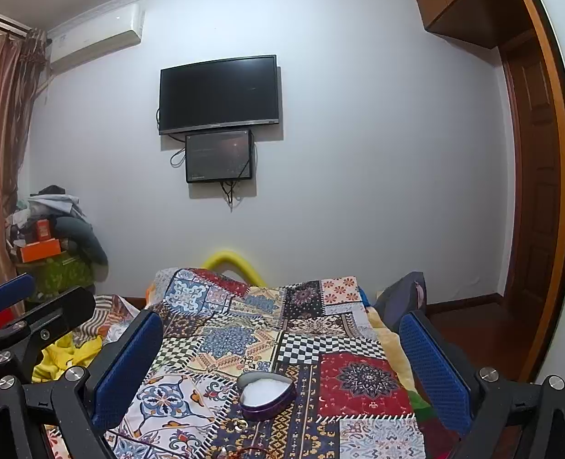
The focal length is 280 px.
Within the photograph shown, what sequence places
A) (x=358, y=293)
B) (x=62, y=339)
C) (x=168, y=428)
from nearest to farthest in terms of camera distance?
(x=168, y=428)
(x=62, y=339)
(x=358, y=293)

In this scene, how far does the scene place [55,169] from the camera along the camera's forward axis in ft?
5.316

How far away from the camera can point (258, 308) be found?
0.911 metres

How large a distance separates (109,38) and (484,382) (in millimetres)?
2282

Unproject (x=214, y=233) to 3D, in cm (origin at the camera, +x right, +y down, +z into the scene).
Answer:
(-41.9, 2.3, 170.0)

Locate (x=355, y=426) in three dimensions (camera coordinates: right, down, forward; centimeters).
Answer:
(10.8, 28.6, 32.9)

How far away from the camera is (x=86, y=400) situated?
0.060 meters

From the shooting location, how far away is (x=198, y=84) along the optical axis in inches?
58.31

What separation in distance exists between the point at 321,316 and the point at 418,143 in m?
1.316

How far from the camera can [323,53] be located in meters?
1.507

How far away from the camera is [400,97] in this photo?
1545mm

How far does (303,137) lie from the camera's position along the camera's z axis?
1601mm

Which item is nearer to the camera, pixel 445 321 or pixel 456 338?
pixel 456 338

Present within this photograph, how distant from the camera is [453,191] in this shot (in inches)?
64.60

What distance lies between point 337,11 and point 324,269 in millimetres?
1732

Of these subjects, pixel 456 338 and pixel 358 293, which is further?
pixel 456 338

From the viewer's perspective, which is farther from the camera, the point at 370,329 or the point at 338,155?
the point at 338,155

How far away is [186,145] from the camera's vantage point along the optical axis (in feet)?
5.059

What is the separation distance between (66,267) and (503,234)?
3.096 meters

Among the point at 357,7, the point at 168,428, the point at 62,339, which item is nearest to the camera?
the point at 168,428

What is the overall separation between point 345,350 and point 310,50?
1.673 meters

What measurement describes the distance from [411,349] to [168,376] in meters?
0.483

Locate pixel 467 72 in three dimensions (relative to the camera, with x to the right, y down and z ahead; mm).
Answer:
(1347, -1144, 1493)
